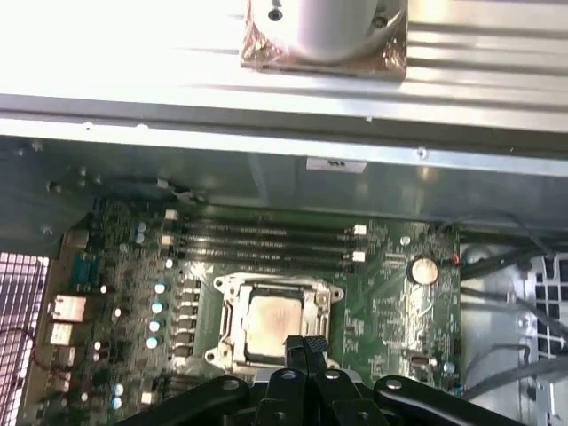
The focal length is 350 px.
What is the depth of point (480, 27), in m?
0.346
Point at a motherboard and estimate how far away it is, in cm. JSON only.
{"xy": [186, 295], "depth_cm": 27.7}
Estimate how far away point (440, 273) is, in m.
0.281
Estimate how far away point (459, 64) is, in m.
0.343
